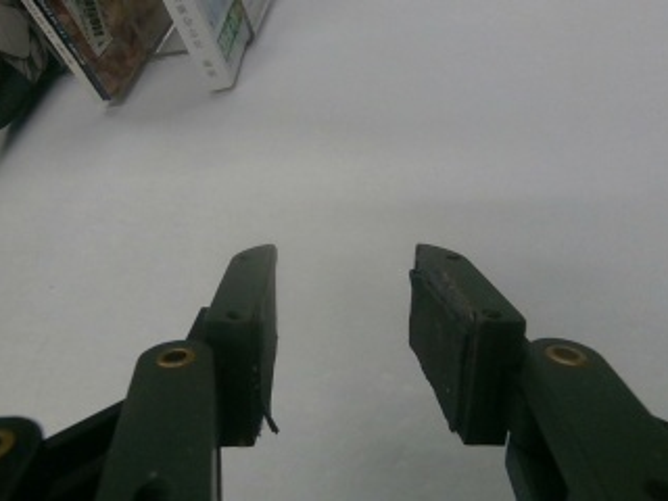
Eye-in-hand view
Measure the straight-line distance from pixel (x=172, y=307) to pixel (x=74, y=353). Give it in mm.
47 millimeters
What depth would a depth sensor at the camera report for pixel (x=151, y=224) in mm?
218 millimeters
Tell me the distance from the viewpoint to pixel (x=172, y=307). Give it in mm.
186 millimeters
Give me the range from the camera to pixel (x=303, y=207). Give it in mm.
199 millimeters
please estimate depth for pixel (x=163, y=305)
Give it in mm.
187 millimeters
Which is the more faraway one, pixel (x=543, y=24) or pixel (x=74, y=353)?
pixel (x=543, y=24)
